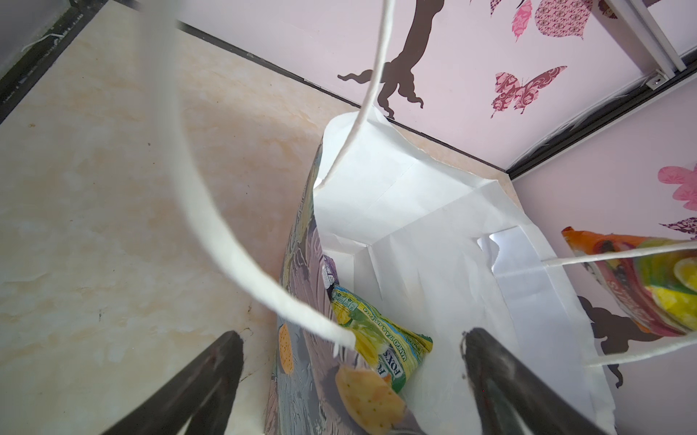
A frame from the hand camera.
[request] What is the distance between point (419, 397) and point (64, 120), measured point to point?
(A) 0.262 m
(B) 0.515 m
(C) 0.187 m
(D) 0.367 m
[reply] B
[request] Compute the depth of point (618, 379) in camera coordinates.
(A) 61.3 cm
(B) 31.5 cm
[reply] A
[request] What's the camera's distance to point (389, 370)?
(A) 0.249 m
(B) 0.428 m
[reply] A
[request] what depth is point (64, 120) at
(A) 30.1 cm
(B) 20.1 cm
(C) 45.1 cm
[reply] A
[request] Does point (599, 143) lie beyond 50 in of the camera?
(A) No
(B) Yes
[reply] A
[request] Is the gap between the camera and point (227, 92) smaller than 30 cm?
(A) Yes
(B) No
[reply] B
